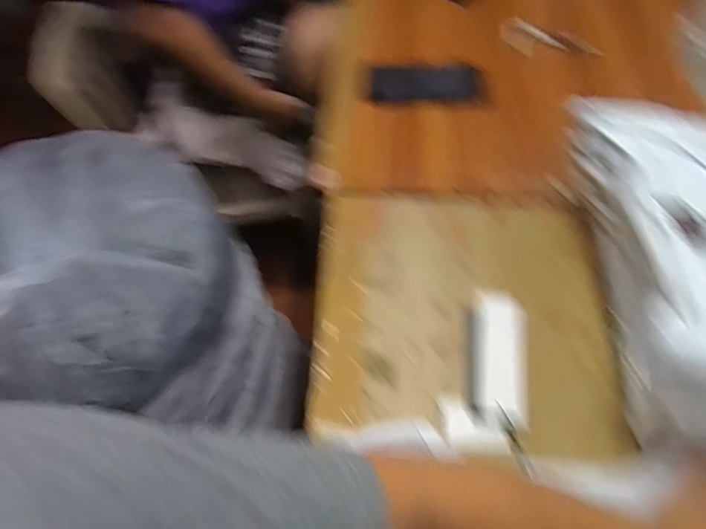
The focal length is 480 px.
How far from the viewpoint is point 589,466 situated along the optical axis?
1.281 feet

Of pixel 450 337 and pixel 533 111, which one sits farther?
pixel 533 111

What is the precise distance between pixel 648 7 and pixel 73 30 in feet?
3.564

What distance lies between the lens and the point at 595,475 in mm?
385

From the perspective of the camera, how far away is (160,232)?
24.49 inches

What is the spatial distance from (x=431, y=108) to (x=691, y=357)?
466 mm

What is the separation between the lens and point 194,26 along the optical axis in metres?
0.799

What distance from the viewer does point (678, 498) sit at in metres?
0.367

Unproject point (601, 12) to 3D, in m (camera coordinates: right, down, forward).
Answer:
(0.424, -0.430, 0.810)

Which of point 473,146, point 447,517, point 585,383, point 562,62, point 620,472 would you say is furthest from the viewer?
point 562,62

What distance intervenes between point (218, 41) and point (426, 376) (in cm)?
71.2

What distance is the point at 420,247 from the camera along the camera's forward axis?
0.516 metres

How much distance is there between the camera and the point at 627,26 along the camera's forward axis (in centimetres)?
79.2

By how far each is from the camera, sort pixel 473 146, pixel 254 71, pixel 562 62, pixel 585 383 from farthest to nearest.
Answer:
pixel 254 71 → pixel 562 62 → pixel 473 146 → pixel 585 383

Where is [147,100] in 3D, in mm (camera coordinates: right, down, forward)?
(-465, -371, 1076)

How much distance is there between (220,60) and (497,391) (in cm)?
76.7

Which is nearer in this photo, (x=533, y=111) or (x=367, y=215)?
(x=367, y=215)

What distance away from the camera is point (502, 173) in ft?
1.920

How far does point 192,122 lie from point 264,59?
20.3 cm

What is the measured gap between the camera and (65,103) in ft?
3.463

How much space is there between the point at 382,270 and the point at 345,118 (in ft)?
0.869

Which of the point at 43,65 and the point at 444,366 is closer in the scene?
the point at 444,366

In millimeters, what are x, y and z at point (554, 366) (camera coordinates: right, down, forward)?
(189, 96, 445)
